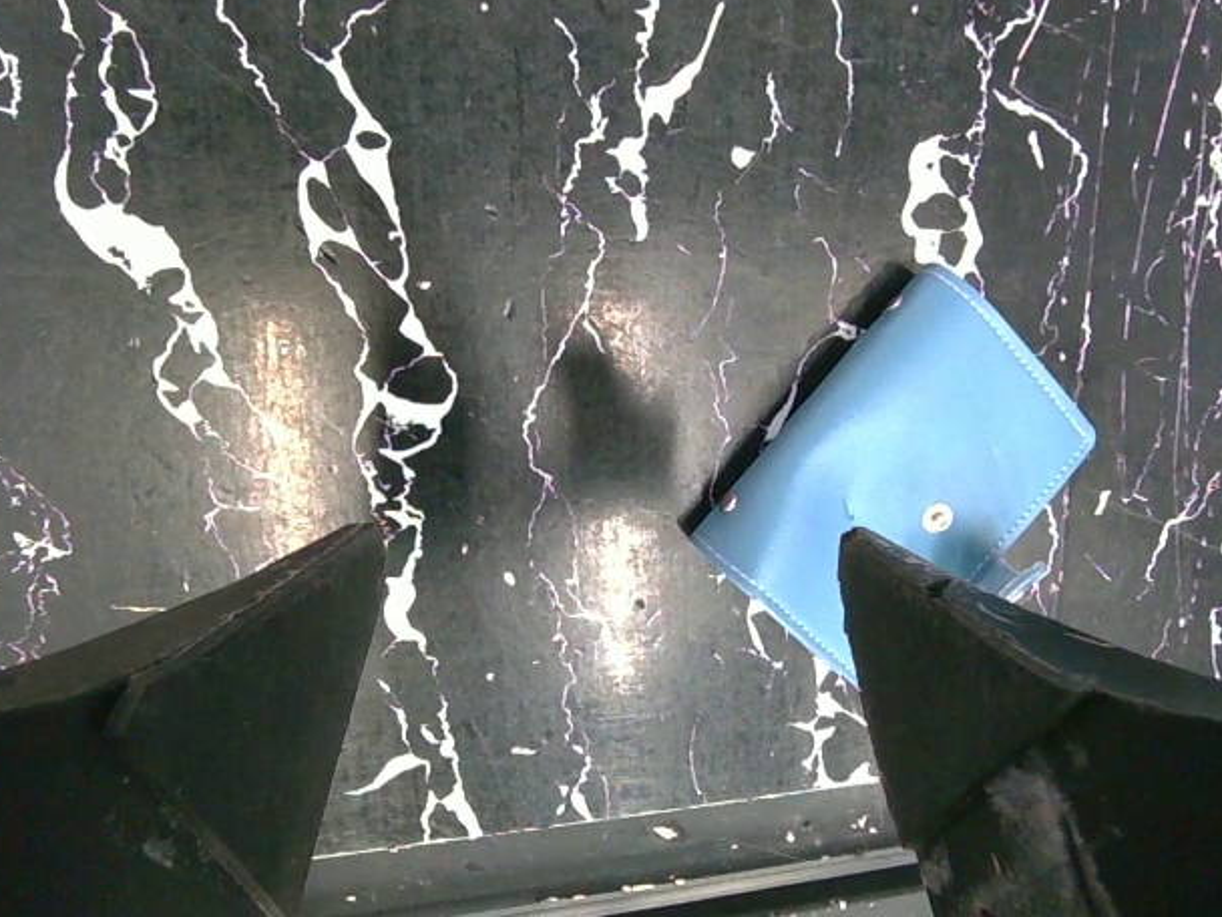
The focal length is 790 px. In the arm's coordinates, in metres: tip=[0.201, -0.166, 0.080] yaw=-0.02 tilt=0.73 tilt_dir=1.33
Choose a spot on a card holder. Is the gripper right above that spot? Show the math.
Card holder: pixel (937, 439)
Going straight down, the gripper lands at: (558, 471)
Error right in the picture: about 0.104 m
Error up in the picture: about 0.010 m
Picture right, in the arm's axes = (cos(yaw), sin(yaw)) = (cos(-0.02), sin(-0.02)) = (1.000, -0.020)
Picture up, in the arm's axes = (-sin(yaw), cos(yaw)) = (0.020, 1.000)
Move = error right * picture right + error up * picture up = 0.104 * (1.000, -0.020) + 0.010 * (0.020, 1.000) = (0.104, 0.008) m
Goal = tip + move = (0.201, -0.166) + (0.104, 0.008) = (0.305, -0.158) m
Distance to move = sqrt(0.104^2 + 0.008^2) = 0.104 m
Lined up (within 0.02 m)? 0.104 >= 0.02, so no
